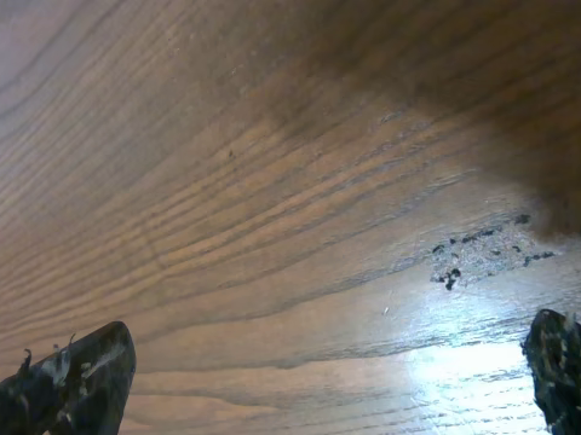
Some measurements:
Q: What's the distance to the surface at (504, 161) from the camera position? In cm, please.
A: I'd estimate 11.3 centimeters.
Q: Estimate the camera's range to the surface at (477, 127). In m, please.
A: Roughly 0.115 meters from the viewpoint.
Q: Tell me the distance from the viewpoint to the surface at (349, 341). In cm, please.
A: It's roughly 15.7 centimeters from the lens.
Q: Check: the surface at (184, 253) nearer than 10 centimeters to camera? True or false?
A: false
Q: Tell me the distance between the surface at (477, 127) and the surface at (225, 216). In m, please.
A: It's about 0.106 meters.
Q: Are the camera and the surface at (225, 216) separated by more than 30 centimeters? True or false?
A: false
